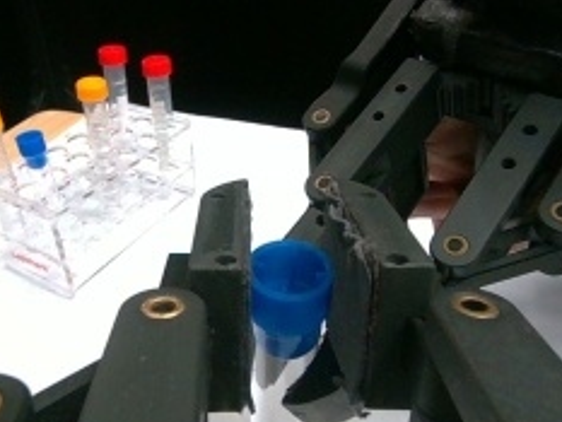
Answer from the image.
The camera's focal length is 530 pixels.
- more distant of point (x=285, y=213) / point (x=3, y=27): point (x=3, y=27)
- closer to viewer point (x=83, y=295) vs point (x=510, y=30): point (x=510, y=30)
- depth reading for point (x=541, y=27) (centimeters): 13.5
- sensor-to-point (x=102, y=254) distance (centimeters): 39.1
- lens-to-point (x=300, y=343) distance (centimeters): 9.4
